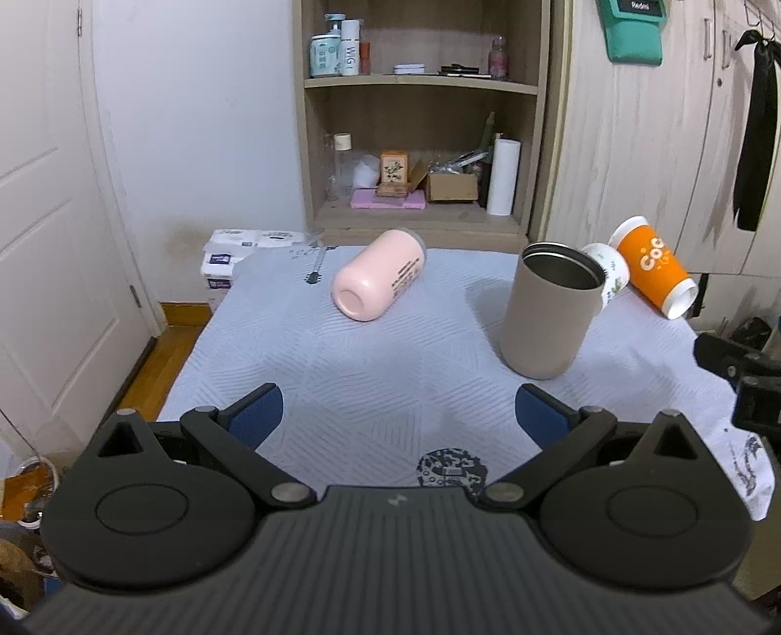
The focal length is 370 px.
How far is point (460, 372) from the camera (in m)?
0.315
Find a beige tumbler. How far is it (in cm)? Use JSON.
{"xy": [552, 310], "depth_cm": 25.7}
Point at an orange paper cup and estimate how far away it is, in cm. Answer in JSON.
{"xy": [652, 269], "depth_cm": 38.2}
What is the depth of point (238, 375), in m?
0.303
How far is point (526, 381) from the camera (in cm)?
30.6
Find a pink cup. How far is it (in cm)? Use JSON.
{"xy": [379, 276], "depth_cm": 34.9}
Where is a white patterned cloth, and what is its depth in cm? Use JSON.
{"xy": [391, 362], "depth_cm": 32.4}
